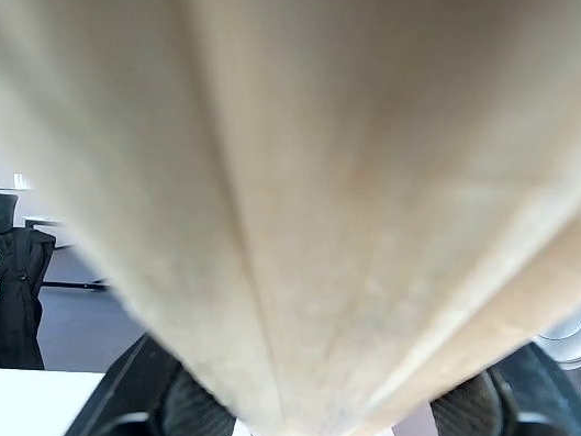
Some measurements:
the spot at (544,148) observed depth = 60 mm
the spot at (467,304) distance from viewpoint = 45 mm
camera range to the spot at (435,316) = 47 mm
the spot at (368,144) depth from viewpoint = 67 mm
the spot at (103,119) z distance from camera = 83 mm
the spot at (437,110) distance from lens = 65 mm
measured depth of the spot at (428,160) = 64 mm
